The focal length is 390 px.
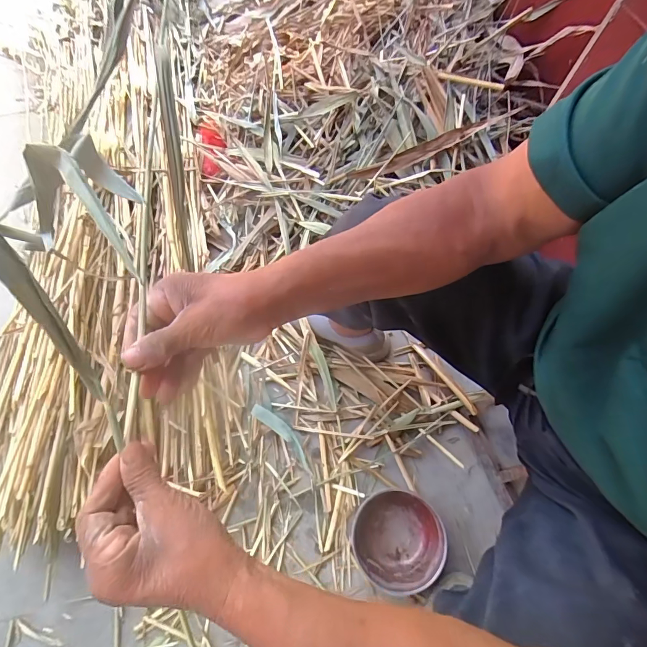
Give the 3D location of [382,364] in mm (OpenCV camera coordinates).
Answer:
(128, 89, 846)

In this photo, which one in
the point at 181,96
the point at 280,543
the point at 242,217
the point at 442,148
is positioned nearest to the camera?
the point at 280,543

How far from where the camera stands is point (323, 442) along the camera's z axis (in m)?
0.812

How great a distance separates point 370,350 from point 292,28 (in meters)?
1.036

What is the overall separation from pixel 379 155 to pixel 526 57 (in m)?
0.351

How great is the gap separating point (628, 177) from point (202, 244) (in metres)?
0.872

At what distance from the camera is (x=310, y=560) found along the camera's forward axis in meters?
0.727

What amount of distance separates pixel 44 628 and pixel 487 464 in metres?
0.863

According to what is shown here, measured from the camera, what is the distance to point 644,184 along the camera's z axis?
23.4 centimetres

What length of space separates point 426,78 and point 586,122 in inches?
28.69

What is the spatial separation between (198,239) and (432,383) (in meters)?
0.652

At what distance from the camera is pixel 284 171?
1009 millimetres

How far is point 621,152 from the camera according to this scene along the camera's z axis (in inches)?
9.65

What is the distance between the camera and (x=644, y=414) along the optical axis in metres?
0.275

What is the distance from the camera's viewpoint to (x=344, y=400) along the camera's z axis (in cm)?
82.6

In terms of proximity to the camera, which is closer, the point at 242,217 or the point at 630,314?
the point at 630,314

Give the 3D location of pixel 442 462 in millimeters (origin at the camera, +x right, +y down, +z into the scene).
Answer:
(238, 276, 777)

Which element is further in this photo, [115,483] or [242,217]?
[242,217]

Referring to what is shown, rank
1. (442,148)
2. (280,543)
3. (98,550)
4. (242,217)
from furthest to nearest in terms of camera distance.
(242,217) > (442,148) > (280,543) > (98,550)

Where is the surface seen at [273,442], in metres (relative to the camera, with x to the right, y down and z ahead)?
(-0.104, 0.246, 0.809)

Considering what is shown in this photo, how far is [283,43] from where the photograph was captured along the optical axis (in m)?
1.151

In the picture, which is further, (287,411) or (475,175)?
(287,411)

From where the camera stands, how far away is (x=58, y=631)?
0.697m
